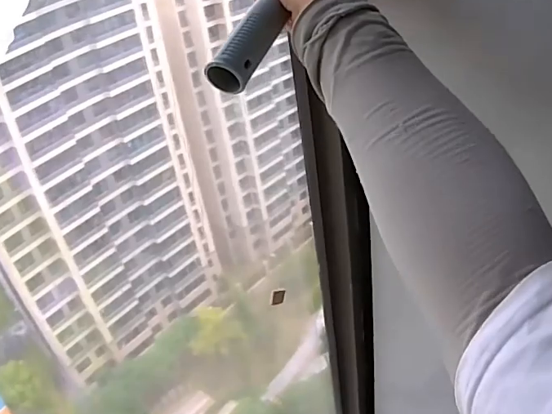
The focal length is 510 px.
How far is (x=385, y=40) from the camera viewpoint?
0.28 m

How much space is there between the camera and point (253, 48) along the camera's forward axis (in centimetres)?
31.9

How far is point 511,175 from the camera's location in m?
0.23

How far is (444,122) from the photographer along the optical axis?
0.25 meters
